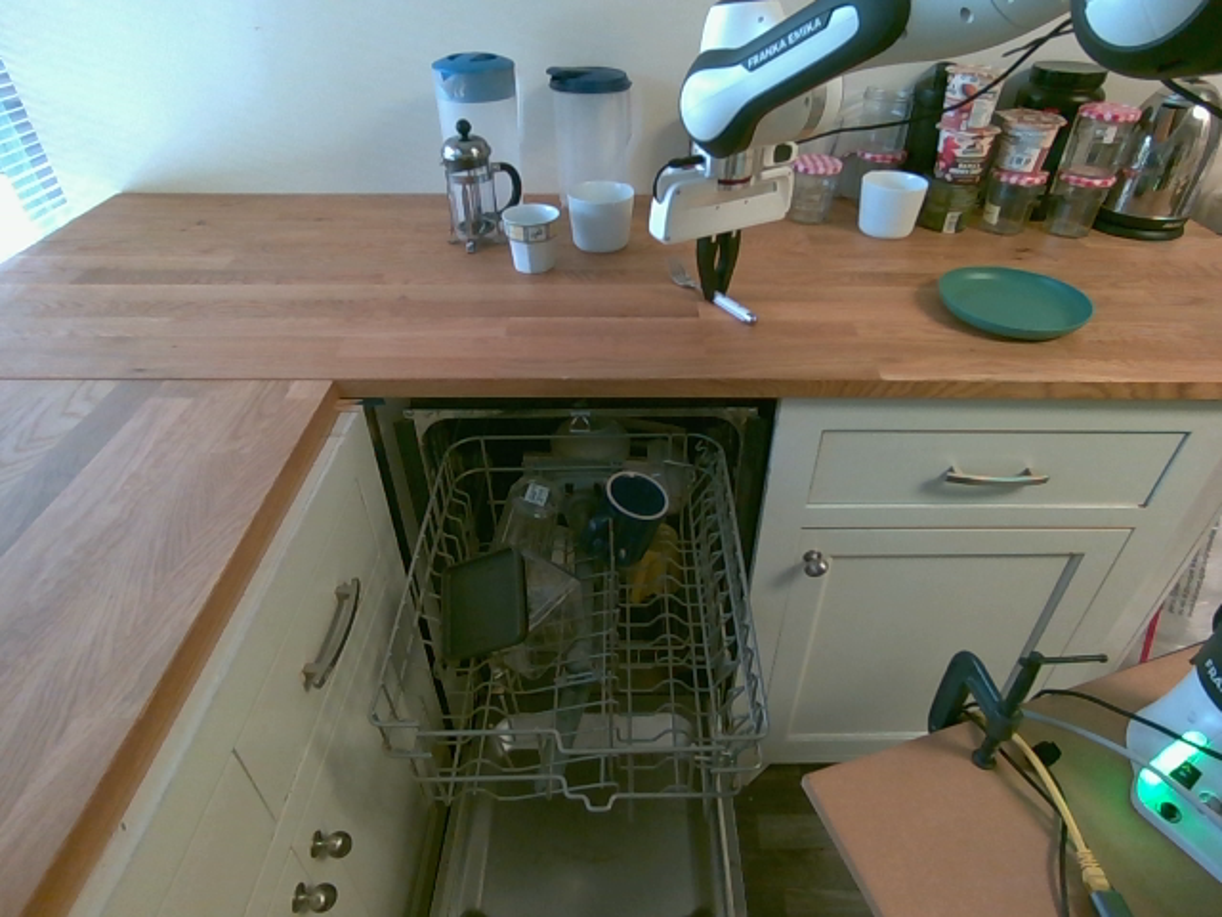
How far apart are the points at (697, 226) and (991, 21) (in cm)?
39.7
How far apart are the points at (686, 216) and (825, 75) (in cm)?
28.2
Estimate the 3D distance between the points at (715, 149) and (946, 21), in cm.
23.3
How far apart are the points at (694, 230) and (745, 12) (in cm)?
23.4
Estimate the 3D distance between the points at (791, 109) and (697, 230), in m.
0.20
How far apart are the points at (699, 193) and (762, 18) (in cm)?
19.0
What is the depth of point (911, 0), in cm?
58.6
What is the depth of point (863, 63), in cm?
63.2
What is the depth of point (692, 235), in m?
0.93
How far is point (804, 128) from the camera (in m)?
0.78
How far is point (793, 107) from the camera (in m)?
0.75
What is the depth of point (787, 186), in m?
0.96
